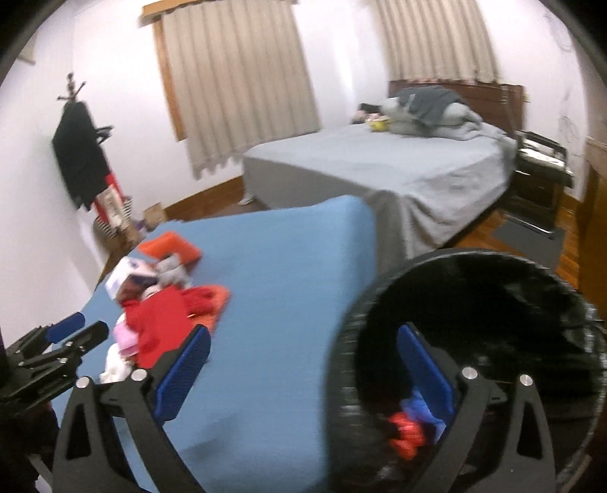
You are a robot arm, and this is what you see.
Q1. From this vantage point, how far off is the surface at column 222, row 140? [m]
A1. About 2.146 metres.

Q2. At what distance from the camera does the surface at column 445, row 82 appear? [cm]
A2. About 163.1 centimetres.

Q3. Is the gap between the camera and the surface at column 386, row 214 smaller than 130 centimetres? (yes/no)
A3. Yes.

